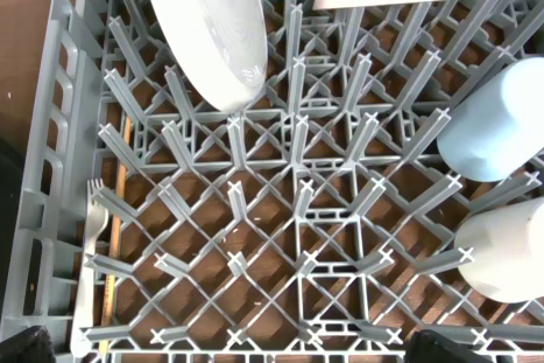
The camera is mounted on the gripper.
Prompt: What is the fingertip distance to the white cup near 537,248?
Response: 24.6 centimeters

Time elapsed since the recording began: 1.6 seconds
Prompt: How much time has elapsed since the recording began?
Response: 1.6 seconds

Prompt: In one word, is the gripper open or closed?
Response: Open

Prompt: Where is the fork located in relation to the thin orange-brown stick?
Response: The fork is next to the thin orange-brown stick.

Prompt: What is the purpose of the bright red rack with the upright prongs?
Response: The rack is grey, not red; it appears to hold dishes.

